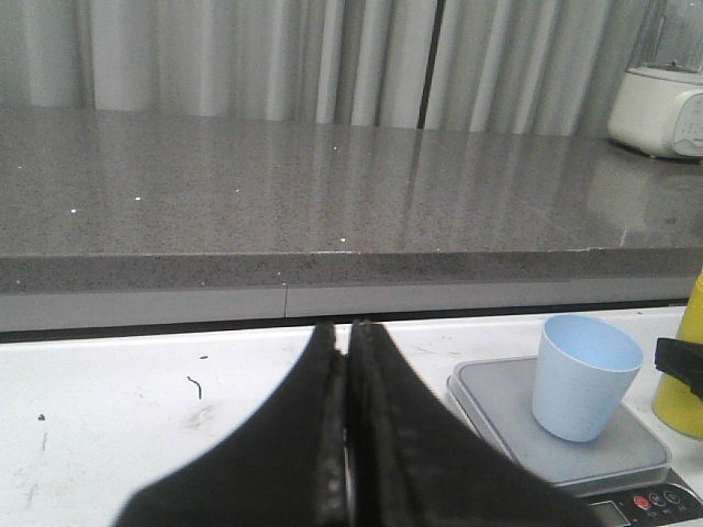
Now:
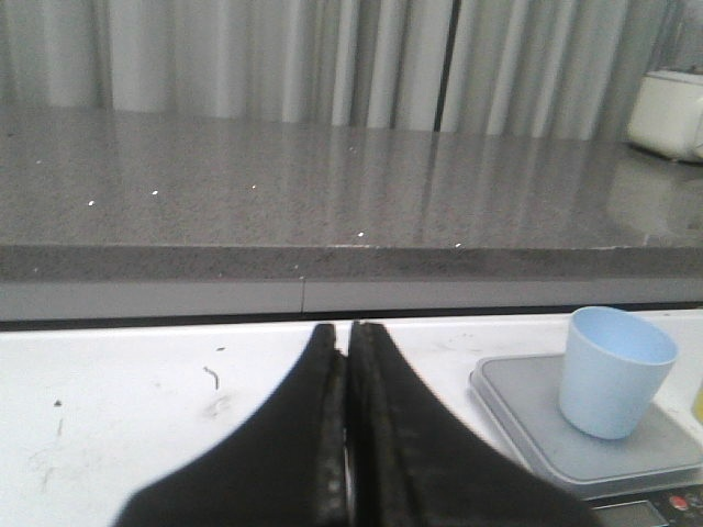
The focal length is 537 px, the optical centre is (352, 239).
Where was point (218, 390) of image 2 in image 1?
[201, 399]
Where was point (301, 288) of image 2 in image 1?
[283, 294]
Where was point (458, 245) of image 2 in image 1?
[438, 249]
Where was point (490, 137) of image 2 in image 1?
[473, 135]
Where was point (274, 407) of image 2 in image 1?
on the gripper
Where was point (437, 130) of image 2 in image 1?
[421, 127]
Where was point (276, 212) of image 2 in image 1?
[258, 217]
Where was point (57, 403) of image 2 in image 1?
[41, 417]
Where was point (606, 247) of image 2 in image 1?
[582, 249]
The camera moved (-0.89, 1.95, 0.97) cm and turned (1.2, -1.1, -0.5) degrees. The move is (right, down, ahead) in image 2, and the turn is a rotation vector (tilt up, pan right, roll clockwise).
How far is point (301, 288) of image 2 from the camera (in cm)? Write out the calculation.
Same point in image 1: (283, 294)
Lens distortion: small
With the camera's turn undone = (283, 294) rotated by (-1.2, 1.1, 0.5) degrees = (293, 305)
Shift in y = 305 - 288 = 17 px
Pixels from centre = 305 - 239 = 66 px
Depth = (focal length × move down - pixels from centre × move ahead) / shift = (537 × 1.95 - 66 × 0.97) / 17 = (1047.15 - 64.02) / 17 = 983.13 / 17 = 57.8 cm
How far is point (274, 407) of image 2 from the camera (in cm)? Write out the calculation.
Same point in image 1: it moves with the camera, so can't triangulate
Depth by eye ≈ 8.4 cm
